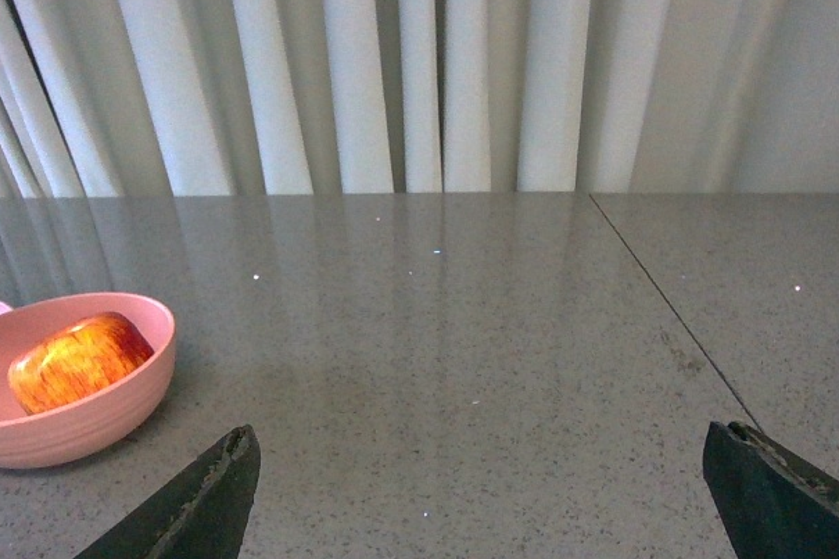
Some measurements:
**Question:** Right or left: which way to slide the gripper toward the bowl located at x=74, y=423?
**Answer:** left

**Question:** Approach-axis distance from fingertips to the bowl located at x=74, y=423, please. Use m.
**Answer:** 0.122 m

